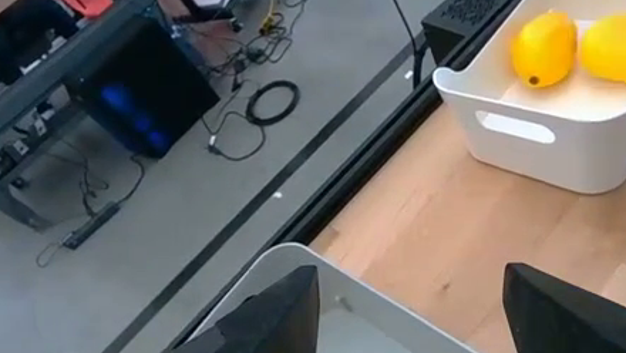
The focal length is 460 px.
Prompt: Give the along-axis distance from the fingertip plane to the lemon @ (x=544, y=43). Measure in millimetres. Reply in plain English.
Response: Along the tool axis, the lemon @ (x=544, y=43) sits beyond the tool tip by 289 millimetres.

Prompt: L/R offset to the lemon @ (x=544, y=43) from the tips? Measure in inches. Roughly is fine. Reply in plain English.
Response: To line the gripper up with the lemon @ (x=544, y=43), it needs to move 5 inches to the right.

